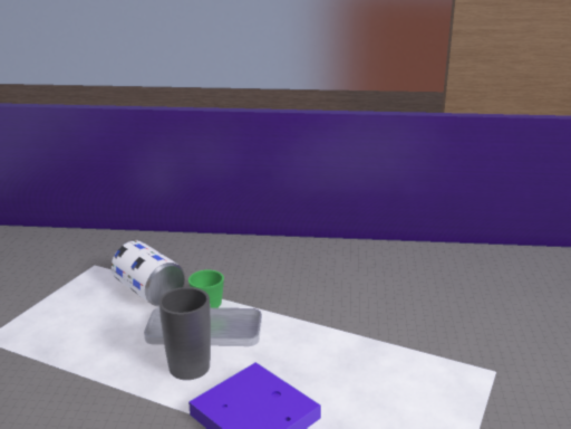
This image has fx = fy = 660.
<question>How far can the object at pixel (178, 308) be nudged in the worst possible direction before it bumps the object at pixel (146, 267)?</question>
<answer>around 12.2 cm</answer>
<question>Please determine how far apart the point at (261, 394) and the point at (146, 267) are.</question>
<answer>around 30.6 cm</answer>
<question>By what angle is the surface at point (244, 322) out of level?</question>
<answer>around 0 degrees</answer>
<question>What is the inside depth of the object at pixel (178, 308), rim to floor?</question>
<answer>around 10.5 cm</answer>
